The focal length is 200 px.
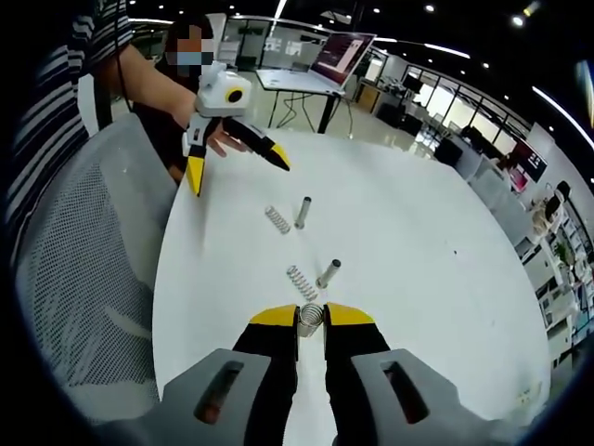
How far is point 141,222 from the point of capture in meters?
0.216

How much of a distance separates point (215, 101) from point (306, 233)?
0.791 feet

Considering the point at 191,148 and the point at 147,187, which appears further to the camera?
the point at 147,187

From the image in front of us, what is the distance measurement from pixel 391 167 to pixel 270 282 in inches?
20.58

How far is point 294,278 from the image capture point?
25.1 cm

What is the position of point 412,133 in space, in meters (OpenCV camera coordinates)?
(2.906, -2.330, 4.359)

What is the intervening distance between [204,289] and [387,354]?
222 millimetres

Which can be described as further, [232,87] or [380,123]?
[380,123]

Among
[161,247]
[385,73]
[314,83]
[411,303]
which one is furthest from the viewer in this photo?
[385,73]

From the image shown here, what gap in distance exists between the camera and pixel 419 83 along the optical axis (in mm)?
3352

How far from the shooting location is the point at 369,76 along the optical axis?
4197 mm

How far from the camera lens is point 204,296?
203 mm

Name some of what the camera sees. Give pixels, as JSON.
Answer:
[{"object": "grey mesh chair", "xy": [84, 280]}]

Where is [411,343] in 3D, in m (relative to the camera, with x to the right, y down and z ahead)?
(0.154, 0.178, 0.211)

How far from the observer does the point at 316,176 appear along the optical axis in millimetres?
429

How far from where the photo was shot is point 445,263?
0.338 meters

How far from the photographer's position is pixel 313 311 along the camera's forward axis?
11.8 centimetres

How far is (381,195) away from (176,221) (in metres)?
0.428
